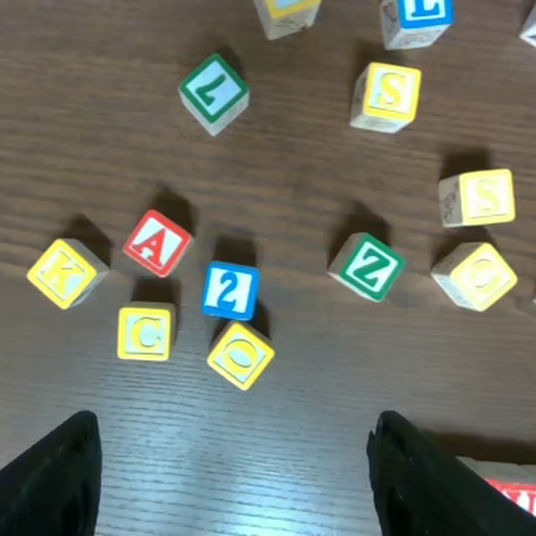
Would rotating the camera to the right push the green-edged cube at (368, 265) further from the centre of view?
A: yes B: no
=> B
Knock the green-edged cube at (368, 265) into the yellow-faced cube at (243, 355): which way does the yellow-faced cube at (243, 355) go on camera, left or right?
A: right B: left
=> B
